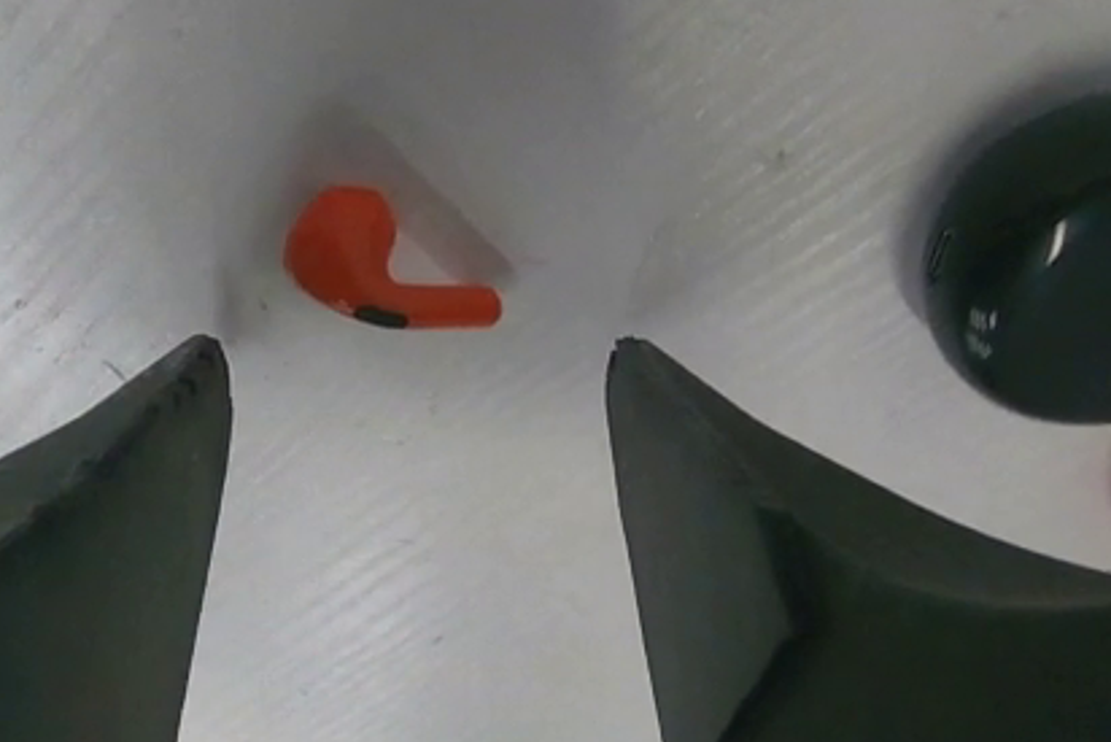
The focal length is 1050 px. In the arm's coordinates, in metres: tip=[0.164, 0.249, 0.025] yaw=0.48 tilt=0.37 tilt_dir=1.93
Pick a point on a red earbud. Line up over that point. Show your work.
Red earbud: at (346, 230)
Going straight down, the gripper lands at: (418, 326)
Offset right in the picture ≈ -0.010 m
Offset up in the picture ≈ 0.022 m
Picture right, in the arm's axes = (cos(yaw), sin(yaw)) = (cos(0.48), sin(0.48)) = (0.887, 0.462)
Picture up, in the arm's axes = (-sin(yaw), cos(yaw)) = (-0.462, 0.887)
Move = offset right × picture right + offset up × picture up = -0.010 × (0.887, 0.462) + 0.022 × (-0.462, 0.887) = (-0.019, 0.015) m
Target = tip + move = (0.164, 0.249) + (-0.019, 0.015) = (0.145, 0.264) m
Length of the move = √((-0.019)² + 0.015²) = 0.024 m
Already lined up (within 0.02 m)? 0.024 ≥ 0.02, so no
